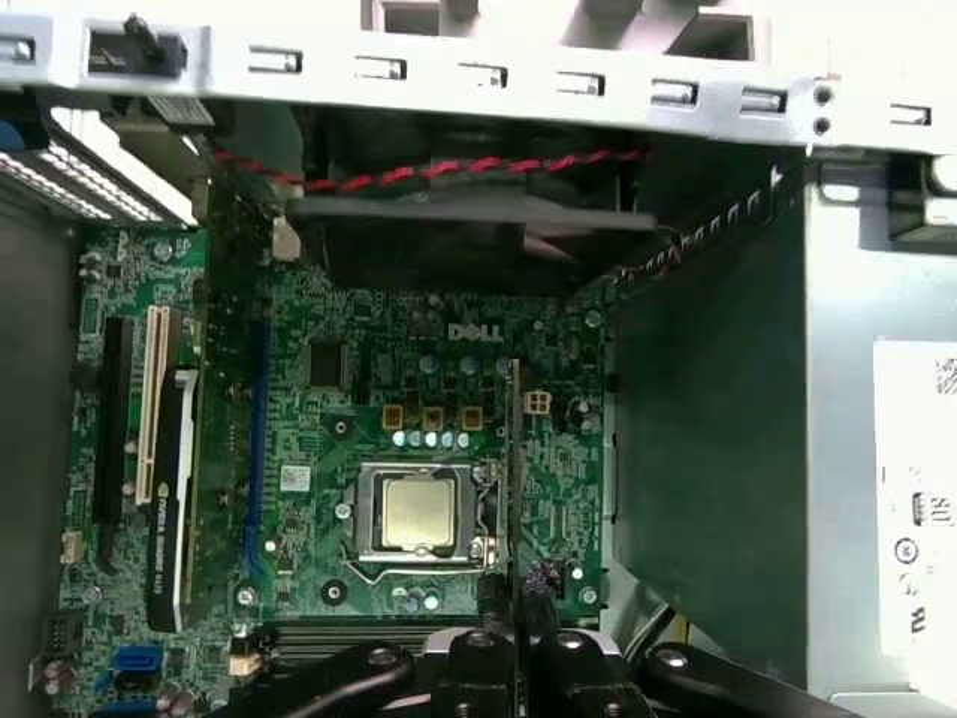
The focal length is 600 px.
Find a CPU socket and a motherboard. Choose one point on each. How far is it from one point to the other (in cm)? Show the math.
CPU socket: at (413, 515), depth: about 27.0 cm
Motherboard: at (296, 477), depth: about 27.2 cm
Offset in the image plane: about 5.6 cm
Depth offset = 27.2 - 27.0 = 0.2 cm
Total distance = sqrt(offset in the image plane^2 + depth offset^2) = sqrt(5.6^2 + 0.2^2) = 5.6 cm
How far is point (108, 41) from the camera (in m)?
0.123
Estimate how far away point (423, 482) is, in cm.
27.2
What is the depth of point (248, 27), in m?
0.125
